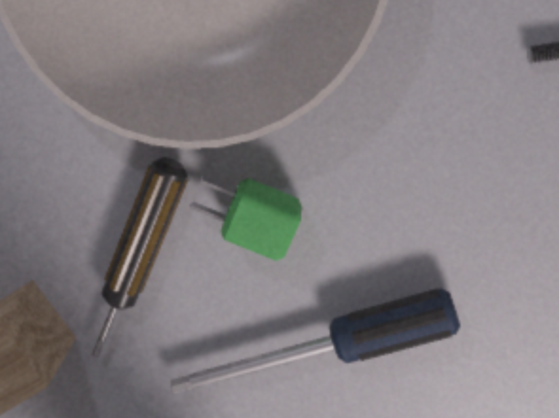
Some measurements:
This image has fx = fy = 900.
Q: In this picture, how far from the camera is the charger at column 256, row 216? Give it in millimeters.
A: 387 millimeters
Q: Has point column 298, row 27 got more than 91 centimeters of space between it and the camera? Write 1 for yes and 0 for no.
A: 0
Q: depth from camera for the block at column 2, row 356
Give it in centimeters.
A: 38.8 centimeters
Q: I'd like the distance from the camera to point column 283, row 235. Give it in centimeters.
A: 38.9 centimeters
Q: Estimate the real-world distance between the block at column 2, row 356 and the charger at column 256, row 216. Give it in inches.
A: 5.0 inches
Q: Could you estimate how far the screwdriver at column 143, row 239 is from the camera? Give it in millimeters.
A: 404 millimeters
